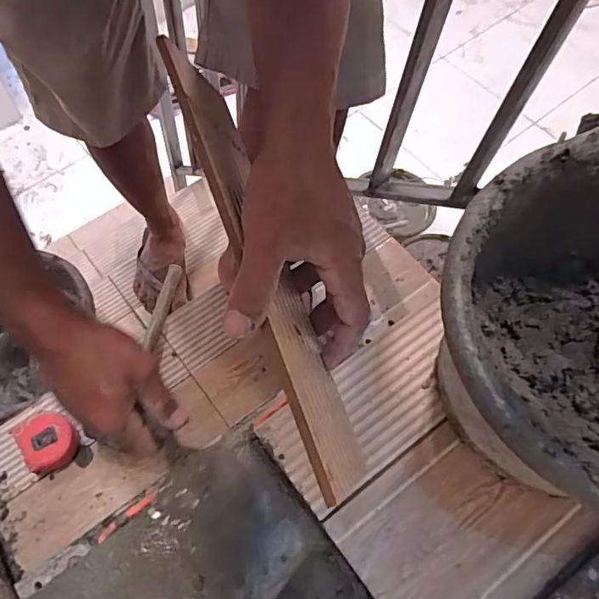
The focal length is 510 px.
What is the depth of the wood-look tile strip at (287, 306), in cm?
35.1
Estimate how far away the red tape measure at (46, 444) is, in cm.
69.7
